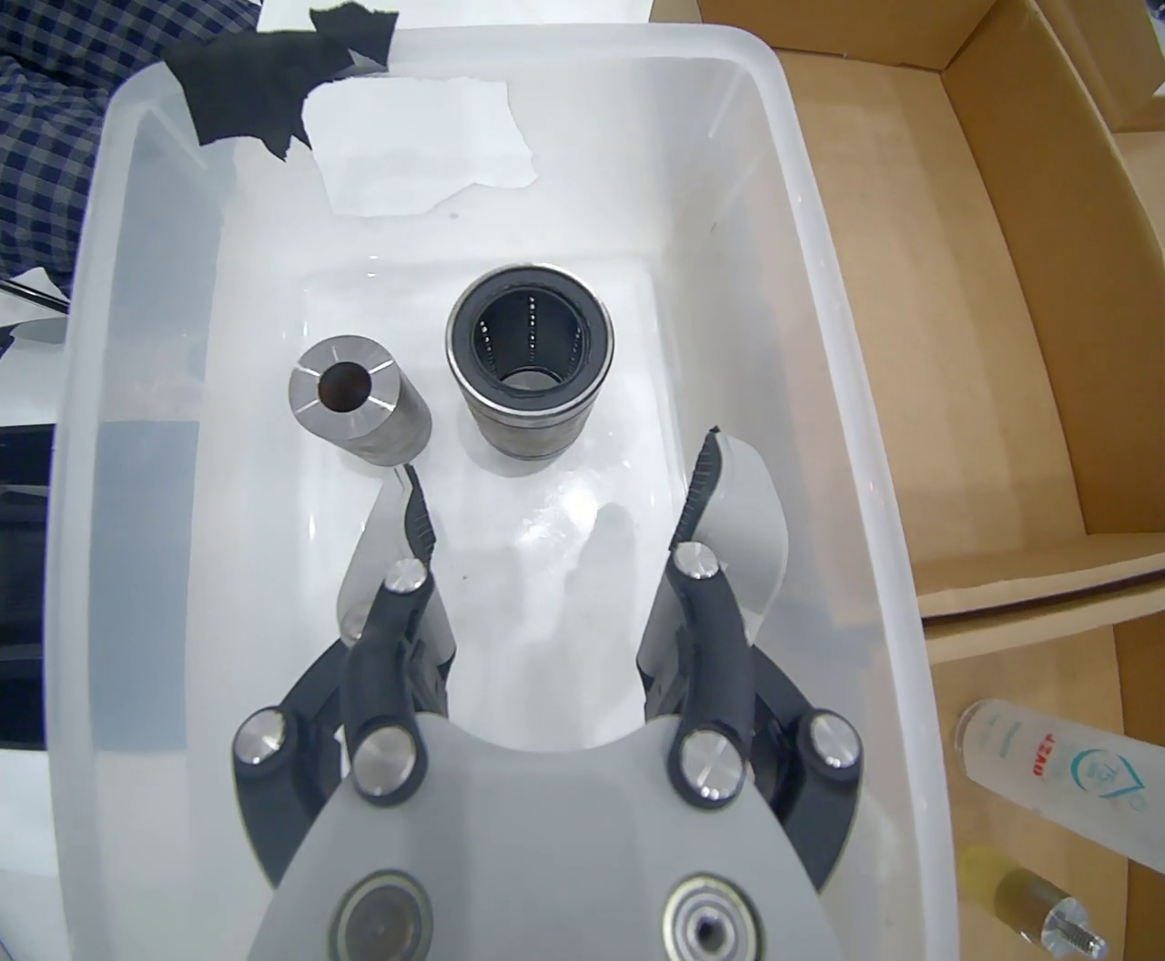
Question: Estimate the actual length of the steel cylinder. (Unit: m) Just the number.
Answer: 0.054

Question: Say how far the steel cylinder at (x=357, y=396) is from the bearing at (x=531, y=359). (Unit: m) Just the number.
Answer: 0.066

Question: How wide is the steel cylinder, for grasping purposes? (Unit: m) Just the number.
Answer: 0.036

